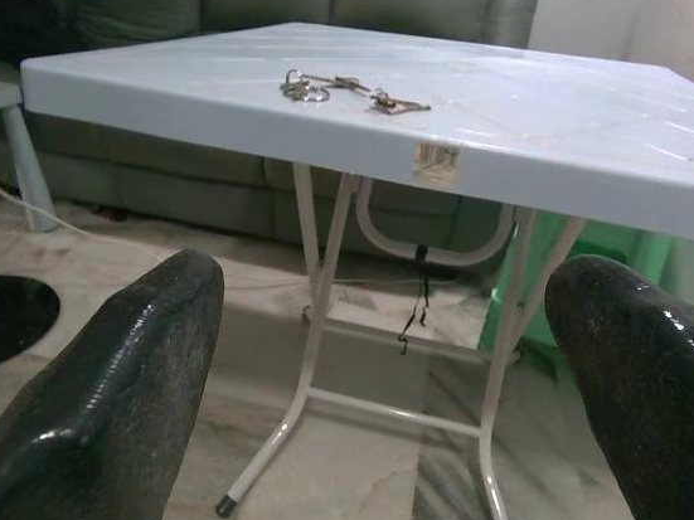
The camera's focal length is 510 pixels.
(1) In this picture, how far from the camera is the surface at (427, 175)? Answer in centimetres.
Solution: around 37.6 cm
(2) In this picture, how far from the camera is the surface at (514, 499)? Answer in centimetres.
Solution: around 93.2 cm
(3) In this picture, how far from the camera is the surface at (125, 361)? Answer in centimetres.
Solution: around 6.3 cm
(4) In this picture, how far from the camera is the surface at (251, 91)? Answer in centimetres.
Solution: around 42.7 cm
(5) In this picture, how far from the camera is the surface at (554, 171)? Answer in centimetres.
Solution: around 35.1 cm
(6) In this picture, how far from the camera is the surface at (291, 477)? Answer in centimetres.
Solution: around 93.0 cm
